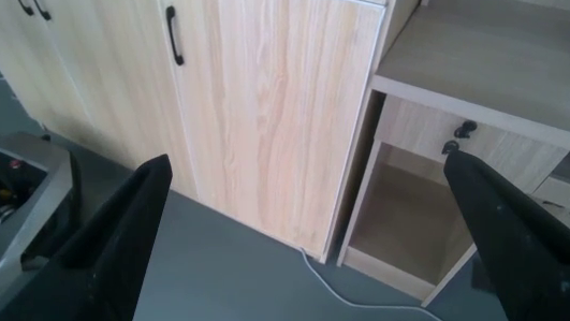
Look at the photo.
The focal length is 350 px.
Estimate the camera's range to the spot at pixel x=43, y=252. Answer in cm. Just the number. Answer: 85.0
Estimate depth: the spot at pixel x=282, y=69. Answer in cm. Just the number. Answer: 62.5
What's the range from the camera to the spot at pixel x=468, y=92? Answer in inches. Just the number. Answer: 21.3
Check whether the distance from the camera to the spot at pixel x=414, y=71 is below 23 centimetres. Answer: no
